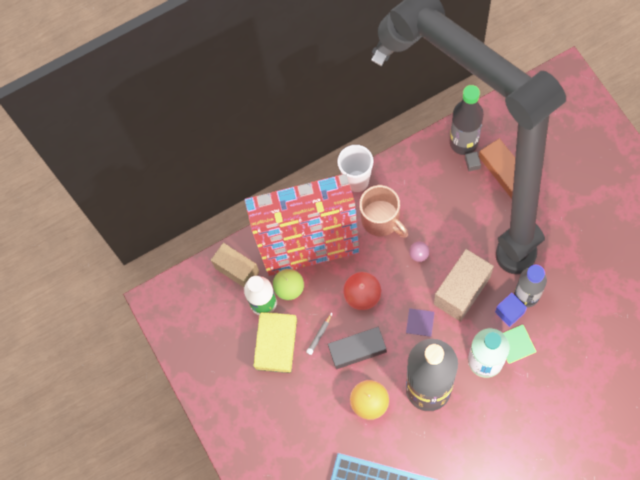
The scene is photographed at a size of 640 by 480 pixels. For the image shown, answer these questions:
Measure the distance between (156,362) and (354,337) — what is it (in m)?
0.86

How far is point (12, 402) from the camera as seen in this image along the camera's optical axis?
2.85 meters

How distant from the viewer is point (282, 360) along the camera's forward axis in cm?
215.8

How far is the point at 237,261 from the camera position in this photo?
2.20 meters

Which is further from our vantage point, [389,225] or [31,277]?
[31,277]

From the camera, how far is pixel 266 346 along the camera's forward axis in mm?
2169

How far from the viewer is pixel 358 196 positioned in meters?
2.29

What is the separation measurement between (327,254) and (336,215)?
0.687 feet

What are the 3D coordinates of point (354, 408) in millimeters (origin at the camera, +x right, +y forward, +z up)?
(65, 2104, -318)

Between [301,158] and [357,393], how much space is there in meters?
0.99

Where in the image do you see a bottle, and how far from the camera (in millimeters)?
(260, 295), 2122 millimeters

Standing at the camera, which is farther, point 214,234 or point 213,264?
point 214,234

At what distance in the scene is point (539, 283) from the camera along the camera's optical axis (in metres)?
2.08

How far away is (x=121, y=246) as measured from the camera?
283.4cm

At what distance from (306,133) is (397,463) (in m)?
1.01

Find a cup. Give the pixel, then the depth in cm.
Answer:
(356, 166), 228.6 cm

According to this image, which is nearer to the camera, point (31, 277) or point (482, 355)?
point (482, 355)

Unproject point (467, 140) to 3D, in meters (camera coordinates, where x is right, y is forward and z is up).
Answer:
(0.295, 2.234, 0.199)

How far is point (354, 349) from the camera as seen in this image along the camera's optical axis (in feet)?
7.07
